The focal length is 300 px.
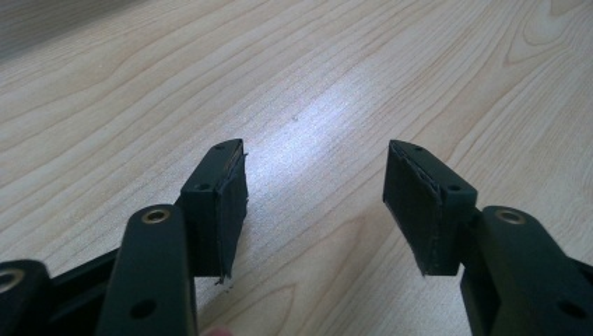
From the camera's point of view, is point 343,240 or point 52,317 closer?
point 52,317

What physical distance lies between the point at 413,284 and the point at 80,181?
0.138 metres

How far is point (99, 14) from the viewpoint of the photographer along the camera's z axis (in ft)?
0.494

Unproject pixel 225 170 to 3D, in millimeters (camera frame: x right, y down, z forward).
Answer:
(-20, 1, 85)

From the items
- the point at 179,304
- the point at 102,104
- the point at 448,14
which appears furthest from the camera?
the point at 448,14

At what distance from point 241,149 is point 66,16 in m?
0.124

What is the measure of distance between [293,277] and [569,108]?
0.614 feet

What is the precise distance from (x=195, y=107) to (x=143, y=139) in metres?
0.026

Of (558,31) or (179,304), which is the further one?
(558,31)

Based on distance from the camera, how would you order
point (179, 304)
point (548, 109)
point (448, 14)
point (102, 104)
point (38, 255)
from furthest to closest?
point (448, 14) → point (548, 109) → point (102, 104) → point (38, 255) → point (179, 304)

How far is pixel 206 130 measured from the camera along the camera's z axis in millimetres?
135

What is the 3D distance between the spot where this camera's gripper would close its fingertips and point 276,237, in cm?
3.7

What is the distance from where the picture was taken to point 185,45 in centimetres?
15.1

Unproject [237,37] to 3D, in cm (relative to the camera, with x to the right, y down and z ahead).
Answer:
(-3.1, -6.9, 15.9)

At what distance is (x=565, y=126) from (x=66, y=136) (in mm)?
250

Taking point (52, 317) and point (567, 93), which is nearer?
point (52, 317)

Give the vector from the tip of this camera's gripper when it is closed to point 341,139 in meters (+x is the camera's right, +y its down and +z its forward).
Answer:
(0.017, -0.009, 0.036)

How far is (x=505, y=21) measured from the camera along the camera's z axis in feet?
0.653

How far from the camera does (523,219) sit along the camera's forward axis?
0.071 meters

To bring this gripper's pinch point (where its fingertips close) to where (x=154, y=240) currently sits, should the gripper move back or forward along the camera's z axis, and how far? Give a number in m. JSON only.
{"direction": "back", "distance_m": 0.043}

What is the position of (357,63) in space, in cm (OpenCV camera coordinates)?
(3.3, -5.7, 16.4)

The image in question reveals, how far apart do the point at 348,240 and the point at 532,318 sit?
7.9cm

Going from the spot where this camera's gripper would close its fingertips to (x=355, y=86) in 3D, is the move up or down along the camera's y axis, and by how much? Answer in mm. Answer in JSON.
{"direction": "up", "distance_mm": 38}

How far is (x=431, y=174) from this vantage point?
82mm

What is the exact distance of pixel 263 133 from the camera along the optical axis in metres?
0.139

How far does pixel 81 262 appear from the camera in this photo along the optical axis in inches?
4.21

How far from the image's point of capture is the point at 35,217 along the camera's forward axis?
4.35 inches
